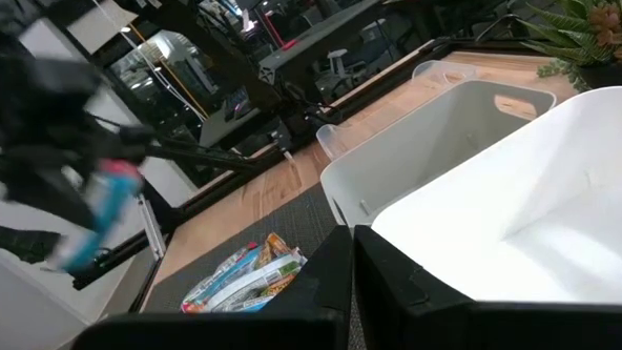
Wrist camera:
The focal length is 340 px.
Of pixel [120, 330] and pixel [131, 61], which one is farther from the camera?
pixel [131, 61]
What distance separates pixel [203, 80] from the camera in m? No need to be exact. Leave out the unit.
2.93
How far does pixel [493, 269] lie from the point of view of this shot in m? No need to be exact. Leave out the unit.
0.26
